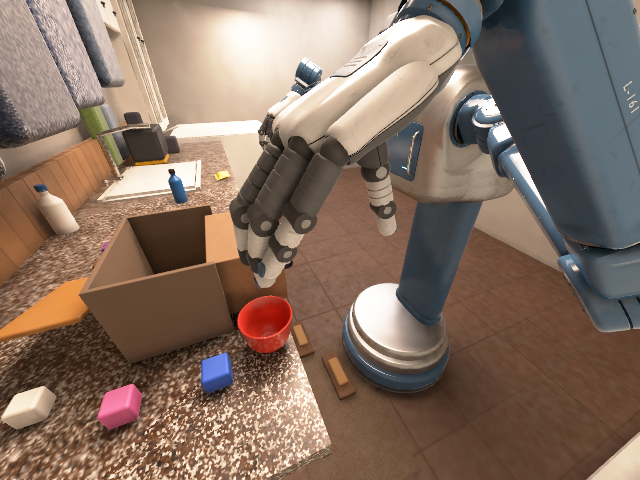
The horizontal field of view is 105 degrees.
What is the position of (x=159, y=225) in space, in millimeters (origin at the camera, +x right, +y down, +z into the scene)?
(-438, -40, 667)

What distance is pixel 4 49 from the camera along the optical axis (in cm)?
39.0

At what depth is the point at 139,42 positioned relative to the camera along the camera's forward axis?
238.3 centimetres

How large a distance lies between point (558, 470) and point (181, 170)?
244.3 cm

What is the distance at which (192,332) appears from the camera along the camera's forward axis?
0.526m

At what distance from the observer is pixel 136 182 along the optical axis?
1.377m

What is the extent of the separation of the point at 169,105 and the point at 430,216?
374.8cm

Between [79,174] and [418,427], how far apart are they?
6.860 feet

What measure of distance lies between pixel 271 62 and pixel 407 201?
2766 mm

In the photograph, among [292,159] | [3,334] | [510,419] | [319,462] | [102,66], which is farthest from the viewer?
[510,419]

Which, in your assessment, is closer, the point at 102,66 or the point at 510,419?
the point at 102,66

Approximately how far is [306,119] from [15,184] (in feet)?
4.053

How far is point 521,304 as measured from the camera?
1835 millimetres

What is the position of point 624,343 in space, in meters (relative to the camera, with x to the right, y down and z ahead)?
(1.938, 0.659, 1.556)

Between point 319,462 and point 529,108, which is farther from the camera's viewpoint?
point 319,462

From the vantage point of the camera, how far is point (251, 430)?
1.339ft

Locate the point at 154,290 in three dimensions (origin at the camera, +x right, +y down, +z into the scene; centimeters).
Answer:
(-30.1, 9.2, 44.5)

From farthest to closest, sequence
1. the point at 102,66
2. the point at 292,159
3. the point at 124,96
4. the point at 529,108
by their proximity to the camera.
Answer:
the point at 124,96, the point at 102,66, the point at 529,108, the point at 292,159

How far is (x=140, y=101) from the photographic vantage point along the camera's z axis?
2.213 m

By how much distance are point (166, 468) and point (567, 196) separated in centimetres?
62.8

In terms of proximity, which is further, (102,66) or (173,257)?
(102,66)

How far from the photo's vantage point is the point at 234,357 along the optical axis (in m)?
0.517

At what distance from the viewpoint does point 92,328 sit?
1.908ft
